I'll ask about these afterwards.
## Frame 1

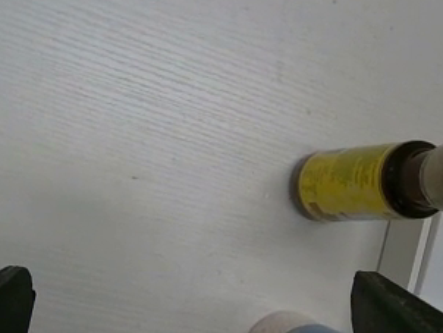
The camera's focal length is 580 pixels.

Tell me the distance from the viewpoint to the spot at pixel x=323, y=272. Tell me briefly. Somewhere near 36 centimetres.
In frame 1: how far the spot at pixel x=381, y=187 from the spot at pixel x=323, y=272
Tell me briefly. Approximately 11 centimetres.
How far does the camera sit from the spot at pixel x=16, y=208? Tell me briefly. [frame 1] Maybe 32 centimetres.
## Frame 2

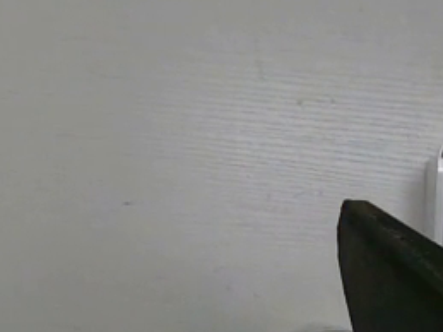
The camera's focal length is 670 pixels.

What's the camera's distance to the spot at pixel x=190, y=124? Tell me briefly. Roughly 40 centimetres from the viewpoint.
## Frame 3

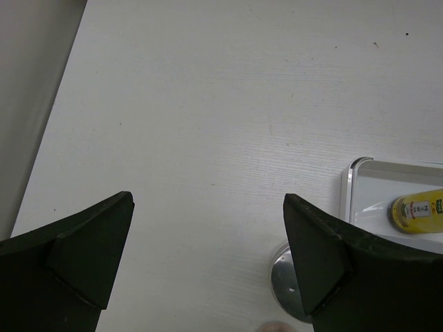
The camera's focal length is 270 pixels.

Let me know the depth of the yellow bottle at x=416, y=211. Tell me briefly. I'd estimate 26 centimetres.
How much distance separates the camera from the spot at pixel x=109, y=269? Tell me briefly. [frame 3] Close to 12 centimetres.
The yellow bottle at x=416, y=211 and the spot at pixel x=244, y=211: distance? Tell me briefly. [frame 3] Best guess: 19 centimetres.
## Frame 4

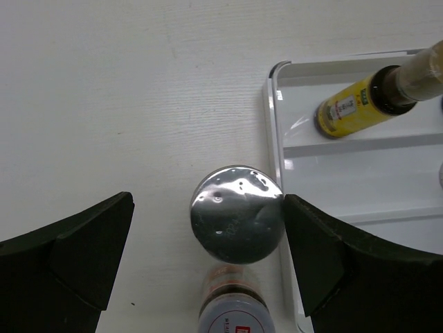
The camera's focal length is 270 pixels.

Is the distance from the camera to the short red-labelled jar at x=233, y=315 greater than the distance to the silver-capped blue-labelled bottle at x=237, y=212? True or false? true
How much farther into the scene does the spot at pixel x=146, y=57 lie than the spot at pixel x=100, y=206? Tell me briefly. Close to 19 centimetres.
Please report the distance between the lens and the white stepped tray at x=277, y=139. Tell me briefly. Roughly 26 centimetres.
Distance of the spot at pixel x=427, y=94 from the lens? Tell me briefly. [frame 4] The spot at pixel x=427, y=94 sits about 16 centimetres away.
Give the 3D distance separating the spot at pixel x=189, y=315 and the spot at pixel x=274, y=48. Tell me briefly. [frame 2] Straight line: 16 centimetres.
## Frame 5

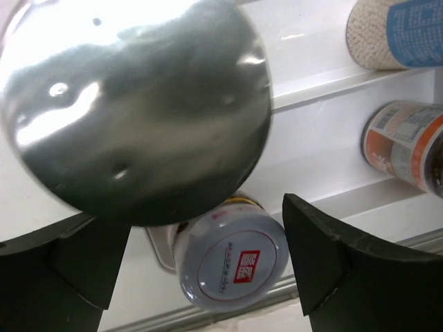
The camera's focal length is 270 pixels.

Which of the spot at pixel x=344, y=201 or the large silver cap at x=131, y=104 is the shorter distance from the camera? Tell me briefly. the large silver cap at x=131, y=104
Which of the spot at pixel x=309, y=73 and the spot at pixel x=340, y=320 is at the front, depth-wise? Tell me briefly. The closer one is the spot at pixel x=340, y=320.
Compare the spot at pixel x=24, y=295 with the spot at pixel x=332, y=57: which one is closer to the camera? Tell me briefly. The spot at pixel x=24, y=295 is the nearer one.
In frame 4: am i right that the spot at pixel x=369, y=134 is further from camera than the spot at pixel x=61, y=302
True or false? true
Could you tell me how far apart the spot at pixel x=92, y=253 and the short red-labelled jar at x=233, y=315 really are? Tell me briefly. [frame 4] Around 14 centimetres, point to point.
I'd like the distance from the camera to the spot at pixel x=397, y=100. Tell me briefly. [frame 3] It's roughly 36 centimetres from the lens.
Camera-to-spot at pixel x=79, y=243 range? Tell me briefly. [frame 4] Roughly 10 centimetres from the viewpoint.
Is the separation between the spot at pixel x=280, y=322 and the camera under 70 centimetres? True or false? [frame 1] true
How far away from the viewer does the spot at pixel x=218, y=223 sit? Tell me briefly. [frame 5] Estimated at 12 centimetres.
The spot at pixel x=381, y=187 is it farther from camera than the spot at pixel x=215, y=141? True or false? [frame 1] false
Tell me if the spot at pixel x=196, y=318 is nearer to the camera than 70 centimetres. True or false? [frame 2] true
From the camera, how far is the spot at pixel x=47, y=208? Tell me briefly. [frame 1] 32 centimetres or so.
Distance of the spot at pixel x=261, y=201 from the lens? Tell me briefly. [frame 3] Its depth is about 36 centimetres.
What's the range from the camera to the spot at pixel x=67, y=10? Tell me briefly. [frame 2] 42 centimetres.
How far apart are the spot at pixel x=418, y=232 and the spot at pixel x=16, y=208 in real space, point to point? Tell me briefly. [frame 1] The distance is about 23 centimetres.
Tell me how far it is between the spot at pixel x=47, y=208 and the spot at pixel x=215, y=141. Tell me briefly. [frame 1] About 11 centimetres, straight-line.
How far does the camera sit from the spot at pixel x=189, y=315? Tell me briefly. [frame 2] Roughly 38 centimetres.
